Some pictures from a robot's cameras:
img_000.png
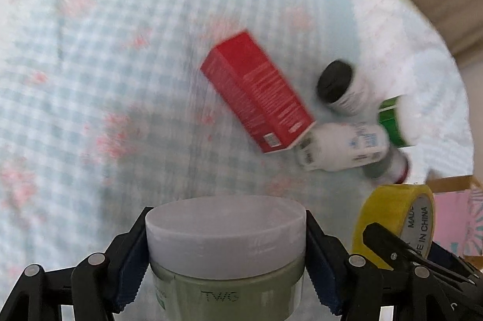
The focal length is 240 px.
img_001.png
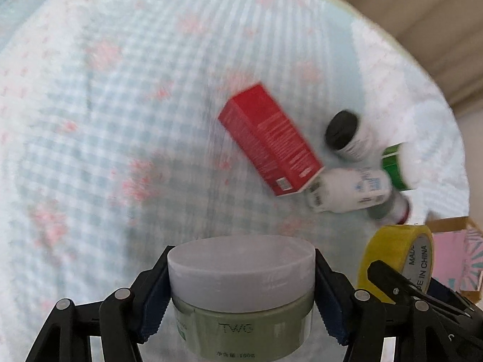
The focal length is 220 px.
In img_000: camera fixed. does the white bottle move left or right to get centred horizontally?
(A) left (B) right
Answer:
(A) left
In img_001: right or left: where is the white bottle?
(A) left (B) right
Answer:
(B) right
